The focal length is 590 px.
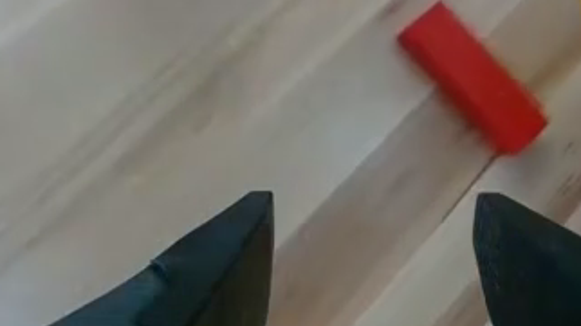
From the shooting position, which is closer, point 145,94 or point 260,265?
point 260,265

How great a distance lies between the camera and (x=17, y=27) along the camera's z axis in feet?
0.786

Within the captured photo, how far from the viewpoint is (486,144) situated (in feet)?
0.875

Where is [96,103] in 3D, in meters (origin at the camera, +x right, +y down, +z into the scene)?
(-0.078, -0.024, 0.241)

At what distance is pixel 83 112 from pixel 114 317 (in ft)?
0.624

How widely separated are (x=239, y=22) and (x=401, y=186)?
0.102m

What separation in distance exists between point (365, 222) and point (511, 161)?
0.077m

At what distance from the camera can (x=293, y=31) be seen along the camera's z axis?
259 mm

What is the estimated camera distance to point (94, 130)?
23.9 centimetres

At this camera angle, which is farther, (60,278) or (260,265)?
(60,278)

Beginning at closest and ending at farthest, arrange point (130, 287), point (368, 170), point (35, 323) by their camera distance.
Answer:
point (130, 287) → point (35, 323) → point (368, 170)

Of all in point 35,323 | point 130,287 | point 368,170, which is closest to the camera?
point 130,287

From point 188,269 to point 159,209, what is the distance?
16.8cm

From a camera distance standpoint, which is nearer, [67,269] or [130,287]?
[130,287]

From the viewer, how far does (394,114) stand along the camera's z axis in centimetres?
26.2

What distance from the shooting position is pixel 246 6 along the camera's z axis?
25.7 cm

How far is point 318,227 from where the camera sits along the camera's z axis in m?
0.248

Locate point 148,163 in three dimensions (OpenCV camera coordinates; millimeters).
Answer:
(-57, 0, 241)

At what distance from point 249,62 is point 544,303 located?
192mm

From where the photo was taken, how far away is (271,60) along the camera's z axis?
10.05 inches

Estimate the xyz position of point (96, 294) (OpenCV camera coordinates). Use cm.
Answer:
(-7.3, 5.0, 23.1)

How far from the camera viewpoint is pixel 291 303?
24.2 cm

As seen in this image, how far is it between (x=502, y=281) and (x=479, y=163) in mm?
181
